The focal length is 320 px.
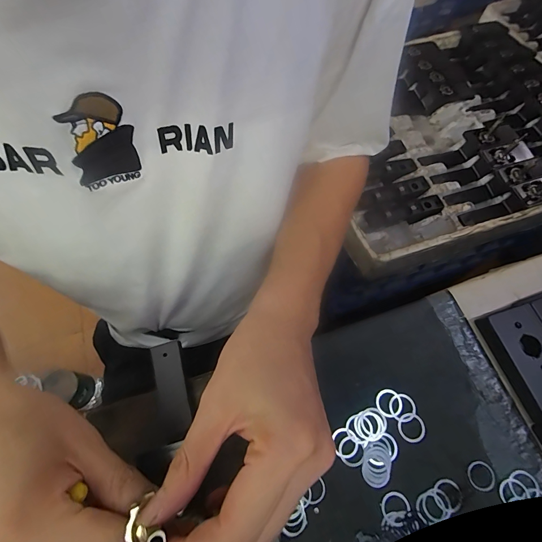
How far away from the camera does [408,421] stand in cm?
31.1

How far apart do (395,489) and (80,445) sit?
0.265 meters

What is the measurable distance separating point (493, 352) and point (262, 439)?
0.960 ft

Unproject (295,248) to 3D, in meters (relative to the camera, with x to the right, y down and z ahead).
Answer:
(0.020, -0.019, 0.263)

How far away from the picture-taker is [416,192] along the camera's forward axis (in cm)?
59.9

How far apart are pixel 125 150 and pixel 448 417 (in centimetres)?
36.2

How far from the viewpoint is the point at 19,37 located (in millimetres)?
143

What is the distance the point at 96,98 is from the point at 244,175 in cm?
10.6

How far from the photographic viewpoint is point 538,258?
375 mm

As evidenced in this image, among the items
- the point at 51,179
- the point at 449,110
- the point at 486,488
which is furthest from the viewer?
the point at 449,110

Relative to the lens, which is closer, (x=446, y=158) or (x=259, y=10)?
(x=259, y=10)

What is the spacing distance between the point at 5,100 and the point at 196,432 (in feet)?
0.659

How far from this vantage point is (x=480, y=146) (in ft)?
2.028

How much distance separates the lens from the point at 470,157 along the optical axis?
2.086 ft

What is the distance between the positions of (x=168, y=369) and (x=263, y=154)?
0.212 m

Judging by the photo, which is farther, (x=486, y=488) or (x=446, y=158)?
(x=446, y=158)

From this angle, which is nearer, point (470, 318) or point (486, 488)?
point (486, 488)

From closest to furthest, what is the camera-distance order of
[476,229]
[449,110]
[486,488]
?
[486,488]
[476,229]
[449,110]

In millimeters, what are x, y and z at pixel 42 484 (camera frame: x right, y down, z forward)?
(-121, 112, 169)

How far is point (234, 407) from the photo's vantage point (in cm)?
18.0

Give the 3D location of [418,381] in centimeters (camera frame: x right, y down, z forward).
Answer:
(14.9, 11.1, 32.2)

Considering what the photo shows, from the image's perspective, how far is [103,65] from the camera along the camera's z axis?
16.6 cm

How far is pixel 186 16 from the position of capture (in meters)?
0.164
